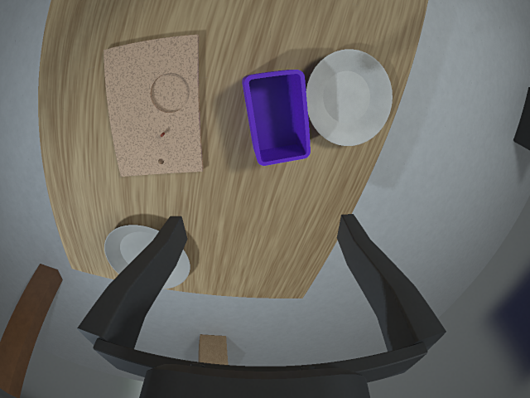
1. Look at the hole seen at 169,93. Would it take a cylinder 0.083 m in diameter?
no
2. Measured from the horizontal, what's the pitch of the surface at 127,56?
0 deg
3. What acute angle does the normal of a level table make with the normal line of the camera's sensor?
33 deg
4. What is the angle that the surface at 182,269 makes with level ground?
33 deg
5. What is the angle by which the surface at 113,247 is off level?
32 deg
